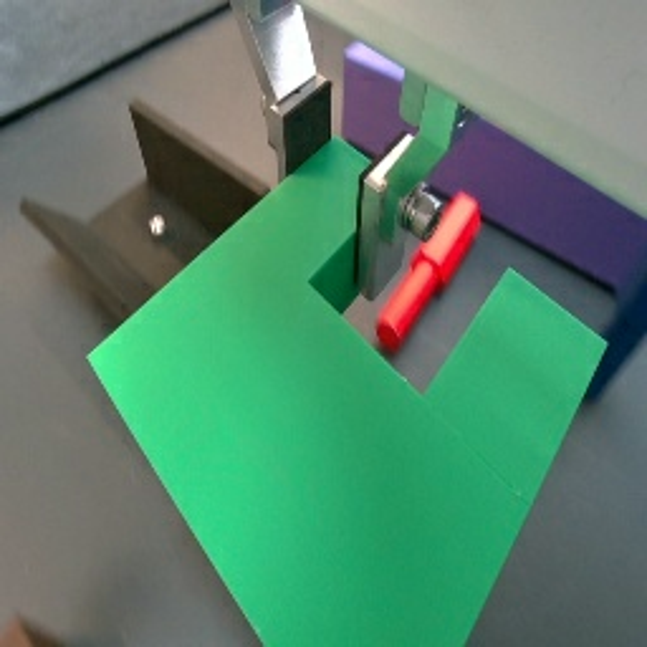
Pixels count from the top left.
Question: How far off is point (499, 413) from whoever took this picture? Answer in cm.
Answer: That's 11 centimetres.

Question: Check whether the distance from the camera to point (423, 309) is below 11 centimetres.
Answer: no

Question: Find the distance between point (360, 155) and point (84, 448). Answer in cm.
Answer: Roughly 16 centimetres in a straight line.

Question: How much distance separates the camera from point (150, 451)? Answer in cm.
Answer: Roughly 10 centimetres.

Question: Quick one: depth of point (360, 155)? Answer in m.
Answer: The depth is 0.15 metres.

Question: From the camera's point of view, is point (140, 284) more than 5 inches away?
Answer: yes

